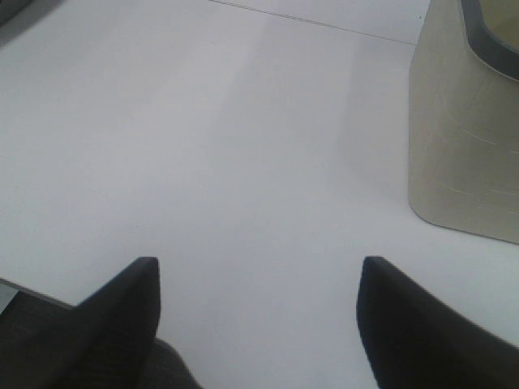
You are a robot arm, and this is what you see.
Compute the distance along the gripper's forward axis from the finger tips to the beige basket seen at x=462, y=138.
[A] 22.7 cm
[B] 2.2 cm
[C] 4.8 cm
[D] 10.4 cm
[A]

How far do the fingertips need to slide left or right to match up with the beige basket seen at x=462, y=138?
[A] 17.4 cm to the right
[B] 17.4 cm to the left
[A]

